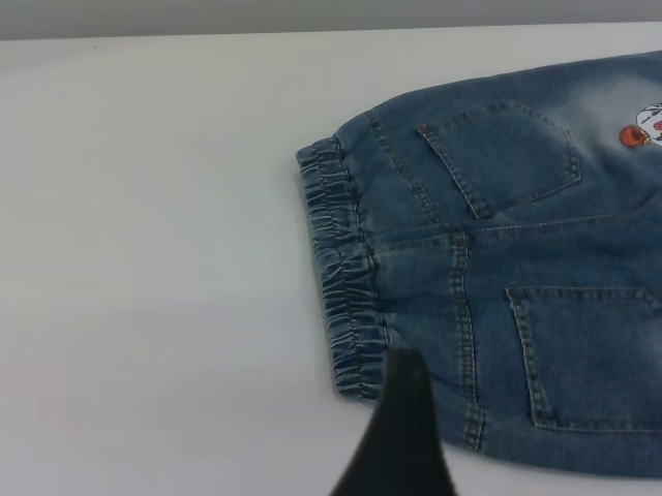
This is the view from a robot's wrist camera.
Prompt: Distance of point (375,452) relative to point (595,307)?
A. 221 millimetres B. 447 millimetres
Response: B. 447 millimetres

Prompt: Is point (362,468) out past 60 millimetres from the camera?
A. No B. Yes
Response: B. Yes

Prompt: Check which of point (375,452) and point (23,366) is farther from the camera.
A. point (375,452) B. point (23,366)
Response: B. point (23,366)

Prompt: How far does the camera sit from point (188,255)?
A. 348 millimetres B. 233 millimetres C. 776 millimetres D. 520 millimetres
Response: D. 520 millimetres

Prompt: What distance separates point (233,333) from the camera?
A. 197 millimetres B. 307 millimetres C. 479 millimetres D. 747 millimetres
Response: C. 479 millimetres

Prompt: Depth estimate for point (595,307), please.
A. 729 millimetres B. 493 millimetres C. 1595 millimetres D. 1078 millimetres
Response: B. 493 millimetres

Prompt: Please report the distance between the lens and point (131,366).
A. 985 millimetres B. 674 millimetres C. 461 millimetres
Response: C. 461 millimetres

